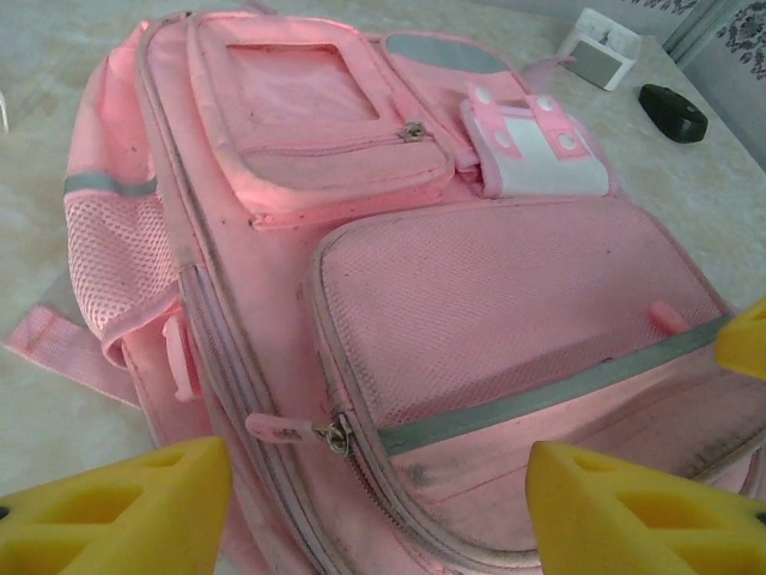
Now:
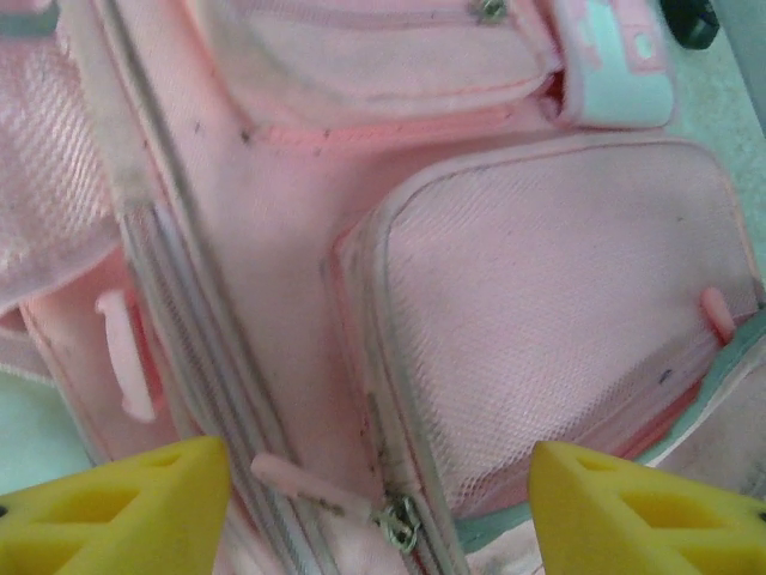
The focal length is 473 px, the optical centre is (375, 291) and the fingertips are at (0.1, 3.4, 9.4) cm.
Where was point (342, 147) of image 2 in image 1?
[312, 223]
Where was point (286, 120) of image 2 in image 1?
[271, 209]
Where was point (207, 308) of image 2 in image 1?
[225, 322]
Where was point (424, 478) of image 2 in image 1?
[353, 400]
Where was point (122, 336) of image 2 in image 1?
[176, 347]
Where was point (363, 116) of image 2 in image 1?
[315, 200]
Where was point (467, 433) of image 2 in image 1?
[392, 376]
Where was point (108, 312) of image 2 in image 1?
[168, 333]
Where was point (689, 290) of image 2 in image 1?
[630, 301]
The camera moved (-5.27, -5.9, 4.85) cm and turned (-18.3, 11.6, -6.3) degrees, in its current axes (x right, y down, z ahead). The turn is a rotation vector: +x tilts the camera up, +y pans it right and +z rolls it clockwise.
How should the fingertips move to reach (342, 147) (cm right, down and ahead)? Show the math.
In image 1: (312, 223)
Lens distortion: small
Corrected for the turn = (312, 223) rotated by (18.3, -11.6, 6.3) degrees = (215, 33)
Disparity in x = 215 - 342 = -127 px
Pixels from centre = 215 - 375 = -160 px
Depth = (focal length · move right - pixels from centre · move ahead) / disparity = (473 · (-5.27) - (-160) · 4.85) / (-127) = (-2492.71 - (-776)) / (-127) = -1716.71 / (-127) = 13.5 cm
Right of the camera = (x - centre x) · depth / focal length = (342 - 375) · 13.5 / 473 = -0.9 cm
Down from the camera = (y - centre y) · depth / focal length = (147 - 291) · 13.5 / 473 = -4.1 cm
From the fingertips = (right, down, depth) - fingertips = (-0.9, -4.1, 13.5) - (0.1, 3.4, 9.4) = (-1.0, -7.5, 4.1) cm
Between the fingers? no
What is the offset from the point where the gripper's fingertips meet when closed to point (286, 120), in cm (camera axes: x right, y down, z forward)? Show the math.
In image 1: (271, 209)
Lens distortion: small
Corrected for the turn = (271, 209) rotated by (18.3, -11.6, 6.3) degrees = (164, 5)
Disparity in x = 164 - 286 = -122 px
Pixels from centre = 164 - 375 = -211 px
Depth = (focal length · move right - pixels from centre · move ahead) / disparity = (473 · (-5.27) - (-211) · 4.85) / (-122) = (-2492.71 - (-1023.35)) / (-122) = -1469.36 / (-122) = 12.0 cm
Right of the camera = (x - centre x) · depth / focal length = (286 - 375) · 12.0 / 473 = -2.3 cm
Down from the camera = (y - centre y) · depth / focal length = (120 - 291) · 12.0 / 473 = -4.3 cm
From the fingertips = (right, down, depth) - fingertips = (-2.3, -4.3, 12.0) - (0.1, 3.4, 9.4) = (-2.4, -7.7, 2.6) cm
Between the fingers? no
